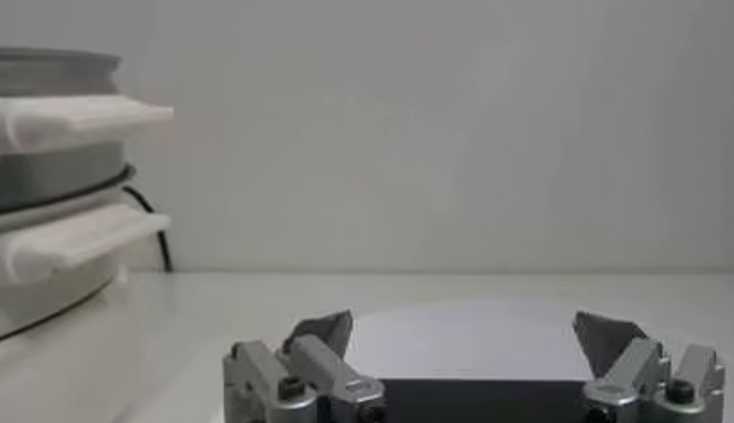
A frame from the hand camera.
### The spot at pixel <360, 146> is how far from the camera (cm)?
61.2 cm.

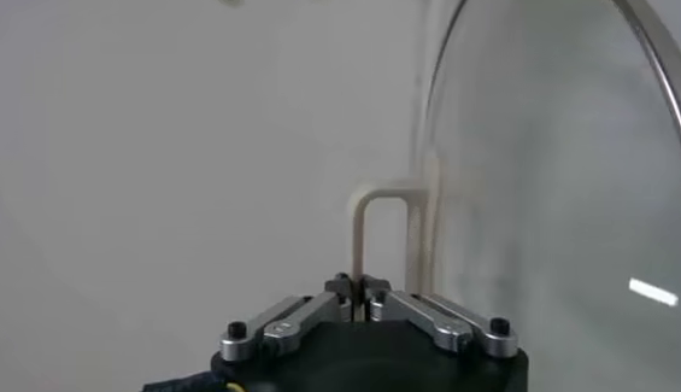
### The spot at pixel <233, 99> is how far from the camera (cm)?
55.0 cm.

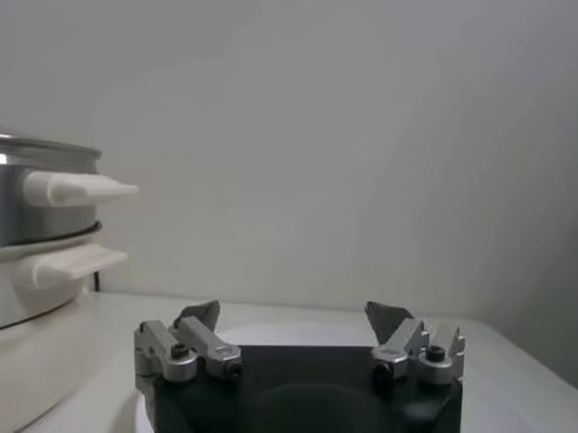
### The spot at pixel <547, 337> is how far from the camera (cm)?
65.9 cm.

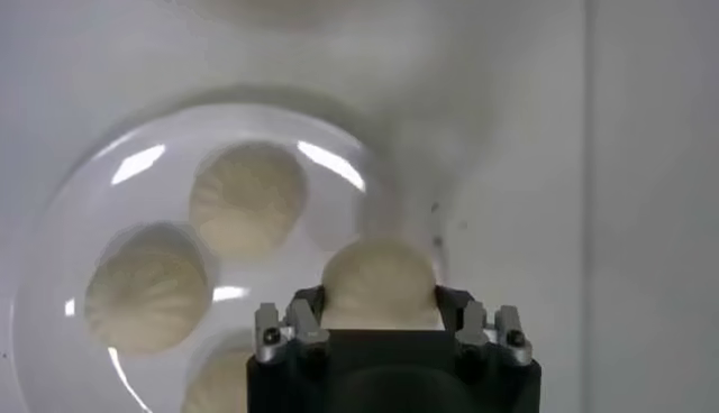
### The spot at pixel <522, 67> is how far from the camera (cm)?
36.3 cm.

